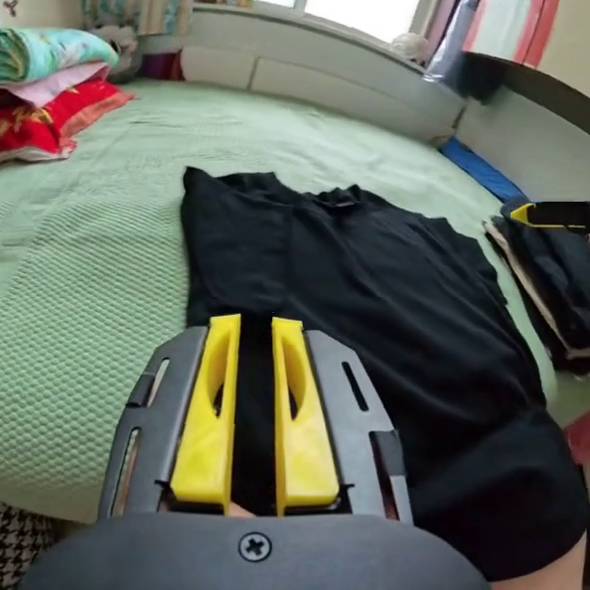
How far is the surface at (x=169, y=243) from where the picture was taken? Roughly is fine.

269 mm

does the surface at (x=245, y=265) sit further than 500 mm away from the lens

no

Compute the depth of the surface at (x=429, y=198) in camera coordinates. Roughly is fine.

638 mm

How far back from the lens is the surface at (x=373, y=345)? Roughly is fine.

268 mm

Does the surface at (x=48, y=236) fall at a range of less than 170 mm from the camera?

no

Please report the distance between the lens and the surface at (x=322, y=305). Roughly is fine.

280 mm

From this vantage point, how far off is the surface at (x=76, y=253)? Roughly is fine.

229 mm

